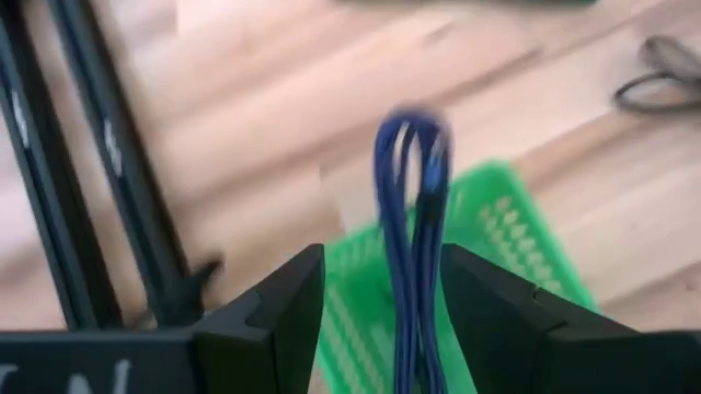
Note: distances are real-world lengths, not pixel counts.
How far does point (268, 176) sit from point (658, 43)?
25.0cm

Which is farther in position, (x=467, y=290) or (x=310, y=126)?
(x=310, y=126)

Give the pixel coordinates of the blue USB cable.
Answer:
(411, 219)

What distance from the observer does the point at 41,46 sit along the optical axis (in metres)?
0.246

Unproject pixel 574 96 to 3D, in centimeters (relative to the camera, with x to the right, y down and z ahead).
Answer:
(13.3, -6.2, 21.2)

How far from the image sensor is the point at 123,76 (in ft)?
0.817

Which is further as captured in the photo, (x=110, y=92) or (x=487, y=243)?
(x=110, y=92)

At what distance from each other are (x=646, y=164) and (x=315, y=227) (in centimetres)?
19.7

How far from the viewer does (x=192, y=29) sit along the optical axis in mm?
247

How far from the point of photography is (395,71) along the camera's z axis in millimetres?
226

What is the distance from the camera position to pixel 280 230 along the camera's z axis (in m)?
0.222

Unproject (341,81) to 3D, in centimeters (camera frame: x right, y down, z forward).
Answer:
(-0.8, -7.7, 23.0)

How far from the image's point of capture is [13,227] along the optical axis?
0.230 metres

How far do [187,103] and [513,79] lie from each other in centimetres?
21.3

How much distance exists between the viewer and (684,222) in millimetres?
197

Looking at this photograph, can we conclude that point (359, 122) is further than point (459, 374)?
Yes

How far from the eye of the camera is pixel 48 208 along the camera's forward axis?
22.4 centimetres

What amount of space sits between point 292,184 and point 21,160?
7.02 inches
